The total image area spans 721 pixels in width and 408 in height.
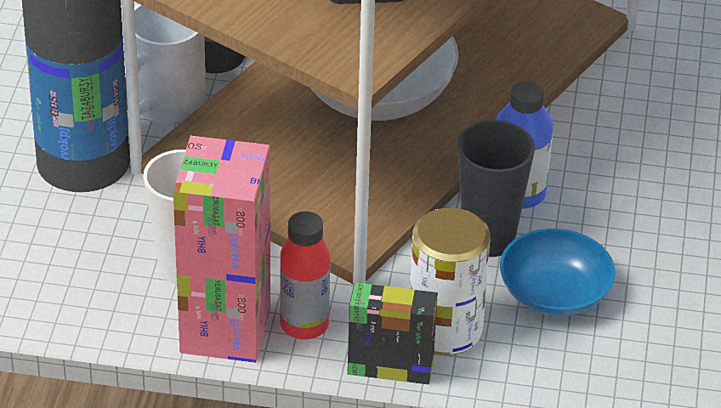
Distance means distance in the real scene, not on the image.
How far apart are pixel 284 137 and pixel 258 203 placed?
313 mm

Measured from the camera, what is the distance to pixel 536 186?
2.252m

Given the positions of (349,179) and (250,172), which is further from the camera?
(349,179)

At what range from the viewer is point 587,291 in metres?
2.182

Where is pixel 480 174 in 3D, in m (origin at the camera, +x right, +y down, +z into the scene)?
(0.106, -0.026, 2.140)

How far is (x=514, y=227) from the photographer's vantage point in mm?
2203

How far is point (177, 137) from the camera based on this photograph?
2.308 meters

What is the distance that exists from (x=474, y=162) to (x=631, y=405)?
0.271 meters

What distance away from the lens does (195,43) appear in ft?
7.531

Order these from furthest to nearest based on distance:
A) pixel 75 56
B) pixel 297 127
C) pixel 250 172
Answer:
pixel 297 127
pixel 75 56
pixel 250 172

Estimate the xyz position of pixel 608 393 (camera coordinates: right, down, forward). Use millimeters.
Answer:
(214, 163, 2098)

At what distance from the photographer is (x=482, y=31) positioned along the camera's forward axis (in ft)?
7.993

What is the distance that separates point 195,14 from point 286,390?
13.22 inches

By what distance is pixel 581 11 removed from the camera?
2463 mm

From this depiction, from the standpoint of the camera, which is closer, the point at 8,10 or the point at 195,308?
the point at 195,308

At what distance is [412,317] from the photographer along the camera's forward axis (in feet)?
6.713

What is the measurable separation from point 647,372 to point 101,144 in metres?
0.541
